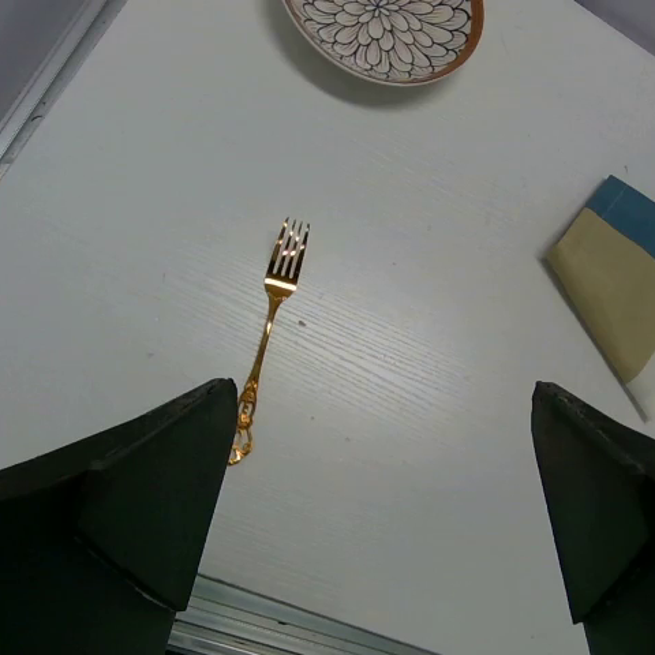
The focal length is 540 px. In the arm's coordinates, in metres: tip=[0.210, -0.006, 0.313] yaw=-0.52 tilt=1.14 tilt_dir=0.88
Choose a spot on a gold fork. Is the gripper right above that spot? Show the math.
Gold fork: pixel (284, 266)
Where the gripper would land: (262, 431)
Offset right in the image: about 0.010 m
Offset up in the image: about 0.138 m
Image right, in the arm's axes = (cos(yaw), sin(yaw)) = (cos(-0.52), sin(-0.52)) = (0.868, -0.497)
Image up, in the arm's axes = (-sin(yaw), cos(yaw)) = (0.497, 0.868)
Move = offset right * image right + offset up * image up = 0.010 * (0.868, -0.497) + 0.138 * (0.497, 0.868) = (0.077, 0.115) m
Target = tip + move = (0.210, -0.006) + (0.077, 0.115) = (0.287, 0.109) m
Length of the move = sqrt(0.077^2 + 0.115^2) = 0.138 m
Lined up (within 0.02 m)? 0.138 >= 0.02, so no
